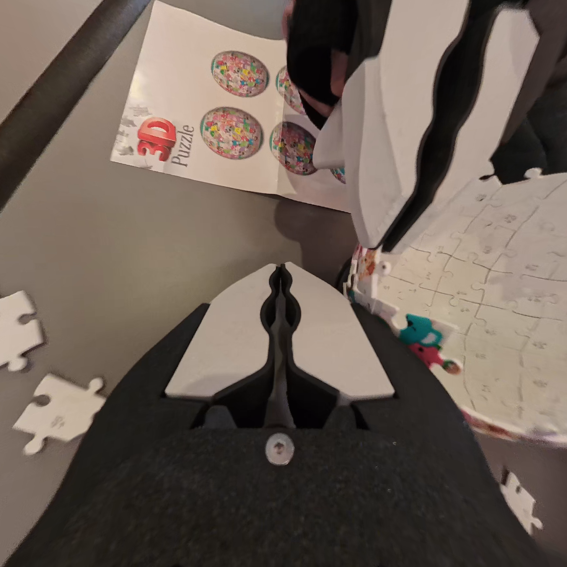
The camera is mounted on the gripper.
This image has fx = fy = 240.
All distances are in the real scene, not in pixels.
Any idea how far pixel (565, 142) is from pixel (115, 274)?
12.9 inches

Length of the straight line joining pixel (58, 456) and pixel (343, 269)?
Straight line: 7.4 inches.

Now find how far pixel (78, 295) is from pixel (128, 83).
Around 5.8 inches, point to point.

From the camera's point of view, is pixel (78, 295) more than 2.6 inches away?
Yes.

